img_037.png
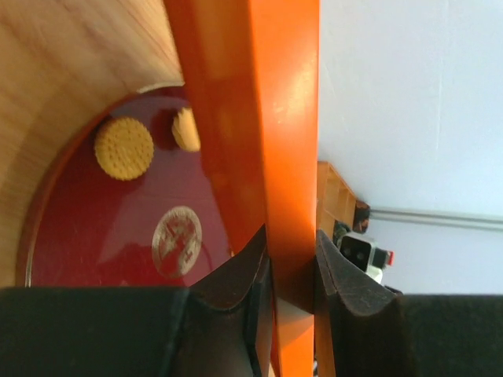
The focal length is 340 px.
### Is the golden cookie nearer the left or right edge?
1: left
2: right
1

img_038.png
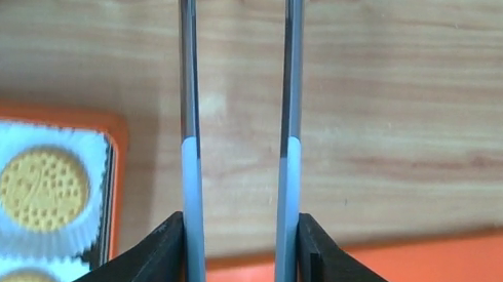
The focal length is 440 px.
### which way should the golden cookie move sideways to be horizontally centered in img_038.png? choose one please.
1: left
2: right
2

